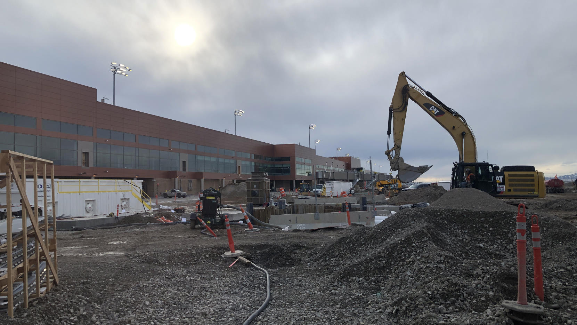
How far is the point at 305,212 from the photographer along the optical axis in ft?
59.3

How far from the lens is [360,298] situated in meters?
5.57

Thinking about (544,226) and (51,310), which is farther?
(544,226)

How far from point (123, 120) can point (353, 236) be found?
4737 cm

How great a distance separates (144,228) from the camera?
17016 mm

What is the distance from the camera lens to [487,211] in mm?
7660

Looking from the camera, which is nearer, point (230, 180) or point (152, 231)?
point (152, 231)

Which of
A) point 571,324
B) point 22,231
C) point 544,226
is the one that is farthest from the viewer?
point 544,226

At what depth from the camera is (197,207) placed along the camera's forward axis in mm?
16500

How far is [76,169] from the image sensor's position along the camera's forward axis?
41.1 metres

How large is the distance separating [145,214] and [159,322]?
18046 millimetres

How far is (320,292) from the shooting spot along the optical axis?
20.0ft

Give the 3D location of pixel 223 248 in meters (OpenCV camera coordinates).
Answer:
(-1.88, 2.51, 9.79)

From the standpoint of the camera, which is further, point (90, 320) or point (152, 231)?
point (152, 231)

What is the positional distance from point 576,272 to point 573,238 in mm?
1326

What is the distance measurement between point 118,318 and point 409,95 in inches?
783

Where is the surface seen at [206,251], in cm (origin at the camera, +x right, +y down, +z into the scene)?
(-225, 246, 930)

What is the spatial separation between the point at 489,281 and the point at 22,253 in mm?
6663

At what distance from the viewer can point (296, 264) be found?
26.9ft

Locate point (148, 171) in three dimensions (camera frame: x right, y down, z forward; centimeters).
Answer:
(-2128, 130, 5131)

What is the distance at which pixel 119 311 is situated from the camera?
5.18 meters

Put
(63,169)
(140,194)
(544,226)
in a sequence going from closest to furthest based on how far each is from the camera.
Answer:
1. (544,226)
2. (140,194)
3. (63,169)

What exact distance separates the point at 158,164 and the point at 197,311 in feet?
170
